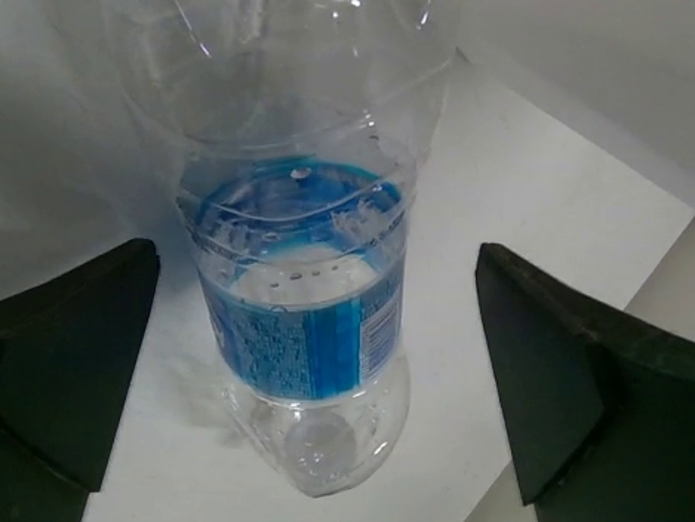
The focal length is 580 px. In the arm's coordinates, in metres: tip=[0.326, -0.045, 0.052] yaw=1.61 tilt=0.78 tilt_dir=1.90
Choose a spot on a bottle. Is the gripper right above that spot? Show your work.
Bottle: pixel (301, 286)
Where the gripper would land: (313, 253)
Offset right in the picture ≈ -0.012 m
Offset up in the picture ≈ 0.003 m
Picture right, in the arm's axes = (cos(yaw), sin(yaw)) = (cos(1.61), sin(1.61)) = (-0.039, 0.999)
Picture up, in the arm's axes = (-sin(yaw), cos(yaw)) = (-0.999, -0.039)
Move = offset right · picture right + offset up · picture up = -0.012 · (-0.039, 0.999) + 0.003 · (-0.999, -0.039) = (-0.003, -0.012) m
Goal = tip + move = (0.326, -0.045) + (-0.003, -0.012) = (0.323, -0.057) m
Distance to move = √((-0.003)² + (-0.012)²) = 0.012 m
Lined up (within 0.02 m)? 0.012 < 0.02, so yes
